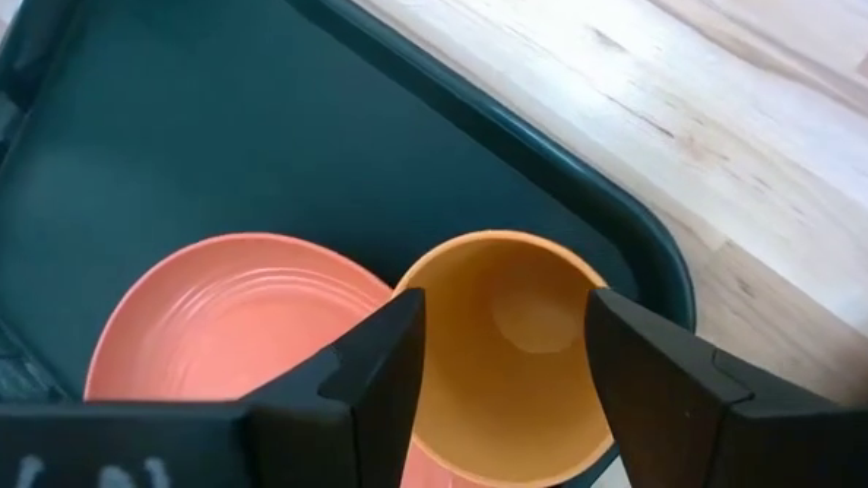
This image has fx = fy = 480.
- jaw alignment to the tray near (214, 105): 6.7 inches left / 1.0 inches up
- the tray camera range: 11.9 inches
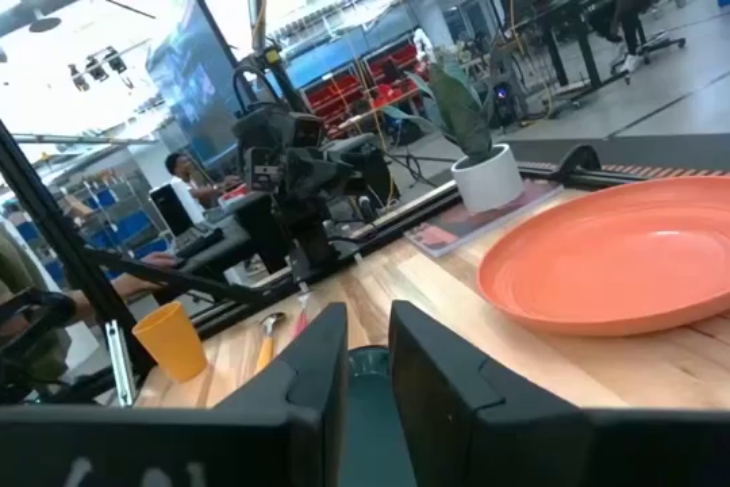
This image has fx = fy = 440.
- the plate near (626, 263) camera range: 16.4 inches
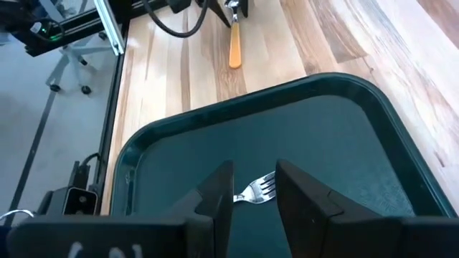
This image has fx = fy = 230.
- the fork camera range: 10.5 inches
